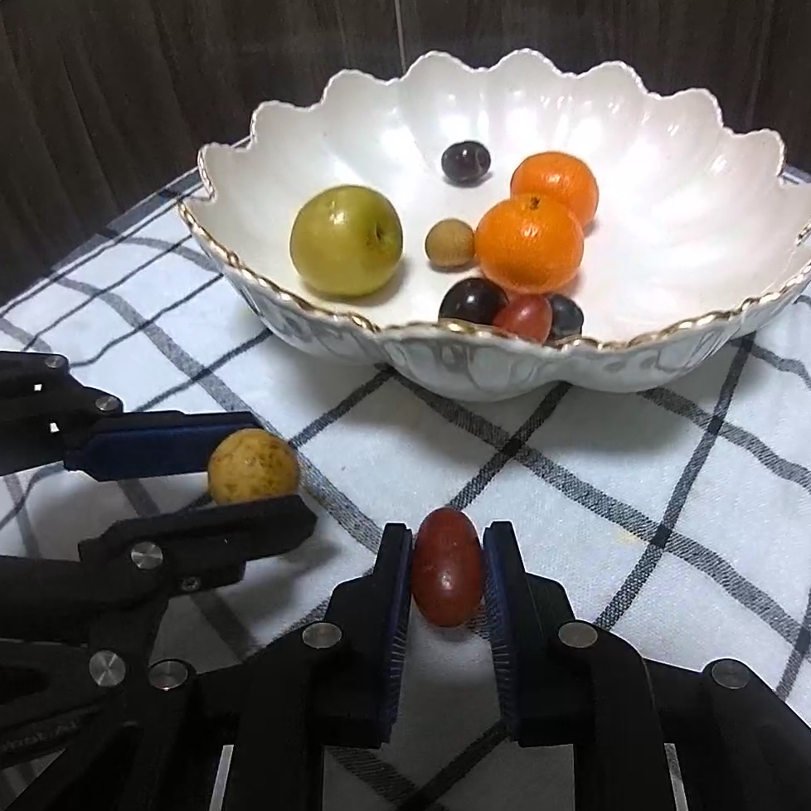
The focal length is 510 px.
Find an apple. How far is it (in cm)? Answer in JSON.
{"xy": [346, 240], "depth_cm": 19.0}
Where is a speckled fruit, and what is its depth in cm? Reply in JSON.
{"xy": [253, 466], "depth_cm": 12.4}
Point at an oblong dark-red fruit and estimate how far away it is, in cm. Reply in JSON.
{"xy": [446, 579], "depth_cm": 10.9}
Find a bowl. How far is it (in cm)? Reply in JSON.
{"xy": [704, 177], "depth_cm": 23.1}
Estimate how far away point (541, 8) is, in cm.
41.6
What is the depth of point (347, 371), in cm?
20.3
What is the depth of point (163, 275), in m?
0.258
